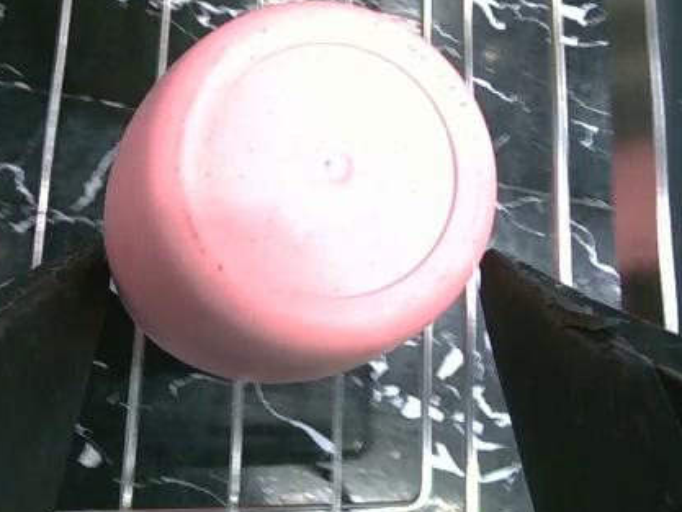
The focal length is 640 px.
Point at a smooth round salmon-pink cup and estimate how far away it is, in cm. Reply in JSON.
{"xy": [300, 192], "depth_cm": 9.4}
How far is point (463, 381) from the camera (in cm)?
22.9
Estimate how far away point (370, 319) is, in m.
0.096
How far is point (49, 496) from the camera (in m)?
0.116
